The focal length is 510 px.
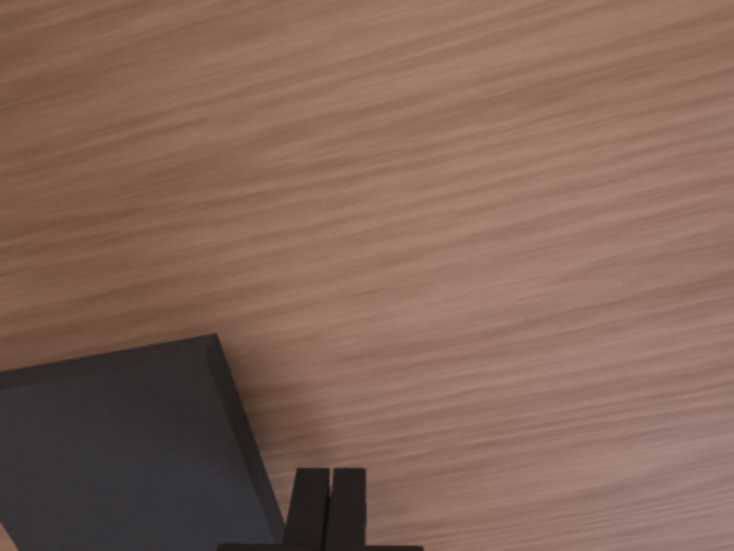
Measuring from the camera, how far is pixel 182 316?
0.115 metres

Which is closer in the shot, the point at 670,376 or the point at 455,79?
the point at 455,79

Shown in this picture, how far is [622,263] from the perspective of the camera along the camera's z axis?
0.108m

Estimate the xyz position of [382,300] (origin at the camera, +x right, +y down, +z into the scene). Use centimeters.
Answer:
(0.3, 0.6, 11.2)

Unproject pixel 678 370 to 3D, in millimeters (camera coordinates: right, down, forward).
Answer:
(72, 22, 118)

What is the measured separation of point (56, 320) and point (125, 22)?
6.6 centimetres

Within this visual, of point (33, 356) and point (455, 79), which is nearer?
point (455, 79)

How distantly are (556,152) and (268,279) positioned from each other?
64mm

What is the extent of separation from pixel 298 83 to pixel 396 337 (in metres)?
0.057

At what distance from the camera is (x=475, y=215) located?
105mm

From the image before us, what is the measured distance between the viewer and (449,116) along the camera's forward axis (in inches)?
3.84

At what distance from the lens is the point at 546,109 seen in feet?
0.317

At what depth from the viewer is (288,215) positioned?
10.6 centimetres

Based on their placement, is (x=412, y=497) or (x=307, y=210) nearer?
(x=307, y=210)

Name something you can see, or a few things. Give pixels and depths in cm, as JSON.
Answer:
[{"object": "tile", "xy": [132, 454], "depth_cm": 11.8}]

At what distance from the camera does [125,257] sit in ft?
0.360

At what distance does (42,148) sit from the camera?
0.101 m

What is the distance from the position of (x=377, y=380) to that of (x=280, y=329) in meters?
0.026
